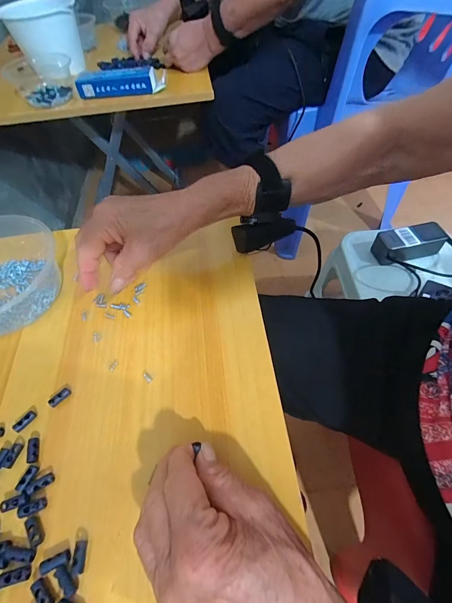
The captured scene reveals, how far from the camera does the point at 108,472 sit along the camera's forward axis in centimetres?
22.9

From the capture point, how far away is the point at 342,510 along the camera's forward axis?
0.606 meters

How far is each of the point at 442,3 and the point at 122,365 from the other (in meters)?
0.727

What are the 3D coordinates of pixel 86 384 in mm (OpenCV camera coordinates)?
(-127, 76, 271)

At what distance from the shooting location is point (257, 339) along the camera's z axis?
0.945ft

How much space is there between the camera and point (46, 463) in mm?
233

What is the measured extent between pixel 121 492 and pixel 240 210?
263mm

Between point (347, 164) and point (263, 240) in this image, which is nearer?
point (347, 164)

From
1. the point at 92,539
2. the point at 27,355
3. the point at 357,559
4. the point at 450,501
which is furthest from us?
the point at 357,559

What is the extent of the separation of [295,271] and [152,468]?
0.804m

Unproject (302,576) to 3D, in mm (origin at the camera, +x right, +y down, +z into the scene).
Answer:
(39, 140, 149)

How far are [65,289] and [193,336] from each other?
161 mm

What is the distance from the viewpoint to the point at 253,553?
0.148m

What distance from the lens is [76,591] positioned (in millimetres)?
188

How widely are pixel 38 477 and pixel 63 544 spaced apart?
52mm

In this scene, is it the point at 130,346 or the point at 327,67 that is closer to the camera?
the point at 130,346

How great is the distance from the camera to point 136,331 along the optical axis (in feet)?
0.980

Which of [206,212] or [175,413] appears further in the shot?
[206,212]

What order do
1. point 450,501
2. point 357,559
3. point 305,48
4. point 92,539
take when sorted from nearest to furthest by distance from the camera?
point 92,539, point 450,501, point 357,559, point 305,48

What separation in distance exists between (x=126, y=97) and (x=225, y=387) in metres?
0.620

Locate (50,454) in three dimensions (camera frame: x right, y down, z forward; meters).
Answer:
(-0.143, 0.124, 0.238)

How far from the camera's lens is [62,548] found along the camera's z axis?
20.1cm

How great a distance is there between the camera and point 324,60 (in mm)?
618
